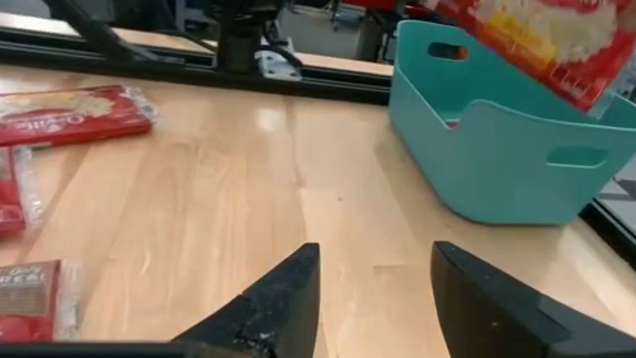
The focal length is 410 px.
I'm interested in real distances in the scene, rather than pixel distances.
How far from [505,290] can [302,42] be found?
3577 millimetres

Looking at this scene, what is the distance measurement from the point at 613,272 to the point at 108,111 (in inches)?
19.64

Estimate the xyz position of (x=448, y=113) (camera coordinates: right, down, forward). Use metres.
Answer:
(0.185, -0.092, 0.575)

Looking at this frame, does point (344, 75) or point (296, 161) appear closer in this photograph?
point (296, 161)

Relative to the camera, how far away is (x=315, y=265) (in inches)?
3.54

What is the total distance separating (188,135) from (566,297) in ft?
1.229

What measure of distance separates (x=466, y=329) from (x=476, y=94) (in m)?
0.545

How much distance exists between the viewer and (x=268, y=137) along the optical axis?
17.58 inches

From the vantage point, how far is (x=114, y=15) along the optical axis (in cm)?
240.5

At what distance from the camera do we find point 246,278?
28.2 centimetres

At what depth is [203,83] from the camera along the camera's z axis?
525 mm

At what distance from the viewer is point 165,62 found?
0.509 metres

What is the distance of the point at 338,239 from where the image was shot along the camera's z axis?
331mm

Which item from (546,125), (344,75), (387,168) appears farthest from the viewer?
(344,75)

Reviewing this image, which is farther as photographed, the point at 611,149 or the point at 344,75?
the point at 344,75

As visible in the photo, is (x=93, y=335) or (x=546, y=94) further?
(x=546, y=94)

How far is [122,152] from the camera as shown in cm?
37.8

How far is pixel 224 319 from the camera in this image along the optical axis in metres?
0.065

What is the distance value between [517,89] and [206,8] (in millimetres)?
403

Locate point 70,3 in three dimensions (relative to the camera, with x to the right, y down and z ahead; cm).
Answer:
(-26.9, -19.1, 45.7)

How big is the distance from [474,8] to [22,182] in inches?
15.90

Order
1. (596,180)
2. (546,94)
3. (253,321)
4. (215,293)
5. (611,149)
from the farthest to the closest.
(546,94) → (596,180) → (611,149) → (215,293) → (253,321)

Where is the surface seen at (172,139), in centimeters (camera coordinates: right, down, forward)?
(-14.4, -3.9, 41.4)
